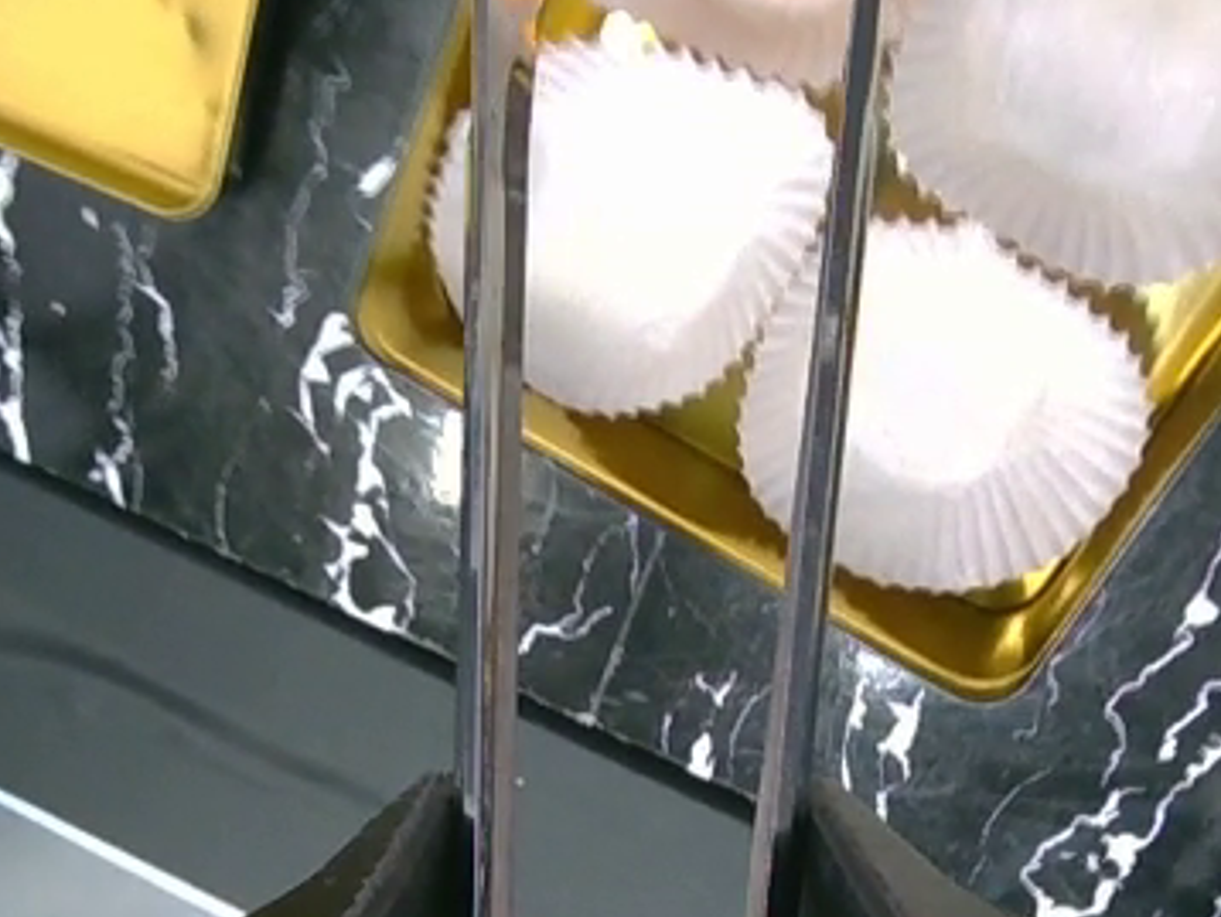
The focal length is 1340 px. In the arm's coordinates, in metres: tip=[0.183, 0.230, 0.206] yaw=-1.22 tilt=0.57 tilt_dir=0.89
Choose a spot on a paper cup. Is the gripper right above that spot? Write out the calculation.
Paper cup: at (1130, 52)
Going straight down, the gripper lands at: (867, 443)
Gap right in the image ≈ 0.045 m
Gap up in the image ≈ 0.080 m
Image right, in the arm's axes = (cos(yaw), sin(yaw)) = (cos(-1.22), sin(-1.22)) = (0.344, -0.939)
Image up, in the arm's axes = (-sin(yaw), cos(yaw)) = (0.939, 0.344)
Move = gap right · image right + gap up · image up = 0.045 · (0.344, -0.939) + 0.080 · (0.939, 0.344) = (0.091, -0.015) m
Target = tip + move = (0.183, 0.230) + (0.091, -0.015) = (0.274, 0.215) m
Length of the move = √(0.091² + (-0.015)²) = 0.092 m
Lined up (within 0.02 m)? 0.092 ≥ 0.02, so no
